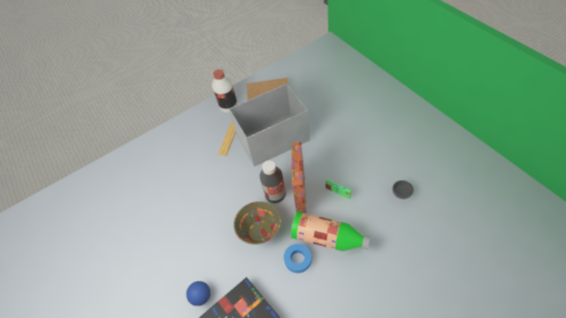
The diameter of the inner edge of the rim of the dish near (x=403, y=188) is 45 millimeters.
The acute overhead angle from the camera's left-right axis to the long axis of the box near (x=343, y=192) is 32 deg.
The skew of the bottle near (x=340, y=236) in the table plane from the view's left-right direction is 18 deg.
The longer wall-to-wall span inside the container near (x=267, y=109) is 167 millimeters.
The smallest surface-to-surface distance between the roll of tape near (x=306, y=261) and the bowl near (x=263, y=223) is 41 millimeters.
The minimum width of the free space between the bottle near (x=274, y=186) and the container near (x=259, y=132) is 77 millimeters.
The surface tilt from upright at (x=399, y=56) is 0 deg.
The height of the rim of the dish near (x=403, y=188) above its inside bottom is 13 millimeters.
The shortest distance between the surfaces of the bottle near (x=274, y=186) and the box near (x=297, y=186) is 26 millimeters.
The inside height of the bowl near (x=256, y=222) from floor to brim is 48 millimeters.
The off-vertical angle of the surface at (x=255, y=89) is 90 deg.
